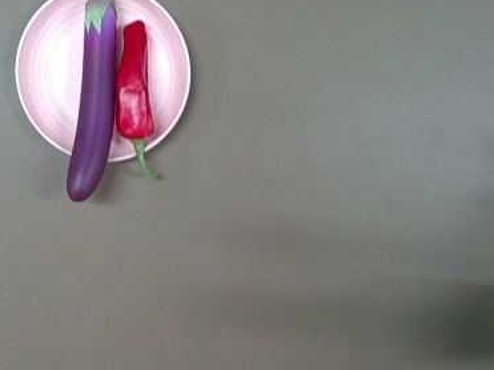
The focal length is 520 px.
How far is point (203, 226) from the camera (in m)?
0.636
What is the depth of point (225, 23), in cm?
60.5
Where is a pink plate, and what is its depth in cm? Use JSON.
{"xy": [48, 67], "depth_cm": 60.1}
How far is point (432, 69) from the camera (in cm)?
61.7
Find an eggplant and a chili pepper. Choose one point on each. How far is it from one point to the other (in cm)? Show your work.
Eggplant: pixel (95, 124), depth ~ 55.4 cm
Chili pepper: pixel (136, 127), depth ~ 56.9 cm
Offset in the image plane ~ 4.3 cm
Depth offset = 56.9 - 55.4 = 1.5 cm
Straight-line distance = sqrt(offset in the image plane**2 + depth offset**2) = sqrt(4.3**2 + 1.5**2) = 4.6 cm
